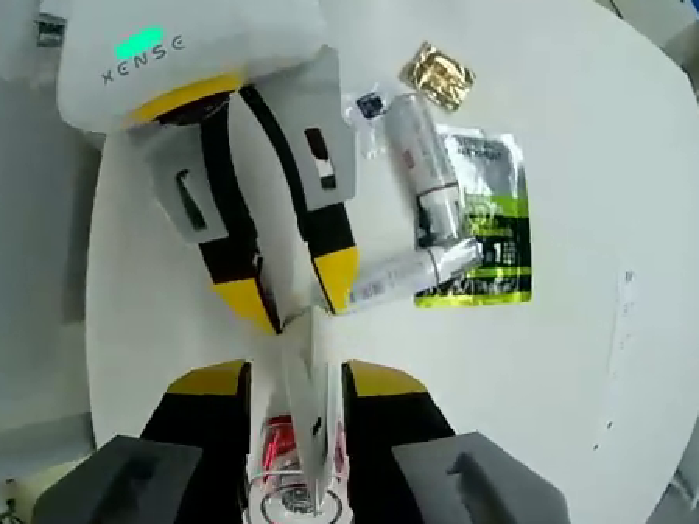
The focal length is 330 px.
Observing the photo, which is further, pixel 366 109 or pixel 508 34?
pixel 508 34

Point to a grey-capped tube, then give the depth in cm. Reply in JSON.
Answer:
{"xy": [419, 165], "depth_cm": 25.7}

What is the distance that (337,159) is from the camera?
0.434 feet

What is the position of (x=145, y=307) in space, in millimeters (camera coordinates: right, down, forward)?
(-168, 43, 237)

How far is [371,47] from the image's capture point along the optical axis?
0.267m

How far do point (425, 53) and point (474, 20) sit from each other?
10.0cm

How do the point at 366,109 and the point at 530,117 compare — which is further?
the point at 530,117

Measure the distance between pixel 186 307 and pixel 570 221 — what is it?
0.375 meters

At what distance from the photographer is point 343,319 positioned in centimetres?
25.8

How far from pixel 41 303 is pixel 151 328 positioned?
5.46 inches

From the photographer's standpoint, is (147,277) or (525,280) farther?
(525,280)

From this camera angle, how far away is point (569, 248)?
28.8 centimetres

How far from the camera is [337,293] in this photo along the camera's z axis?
0.170 m

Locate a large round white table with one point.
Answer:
(615, 202)

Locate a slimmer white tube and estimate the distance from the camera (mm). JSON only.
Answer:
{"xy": [407, 275], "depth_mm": 252}

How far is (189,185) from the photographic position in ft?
0.400

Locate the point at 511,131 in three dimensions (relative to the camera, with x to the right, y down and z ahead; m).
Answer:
(0.167, -0.122, 0.283)

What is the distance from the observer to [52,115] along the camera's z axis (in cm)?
21.4

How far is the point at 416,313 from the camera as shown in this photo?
0.870ft

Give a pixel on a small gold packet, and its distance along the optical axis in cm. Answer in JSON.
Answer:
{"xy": [442, 76], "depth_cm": 27.2}

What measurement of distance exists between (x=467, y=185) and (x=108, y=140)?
0.337m
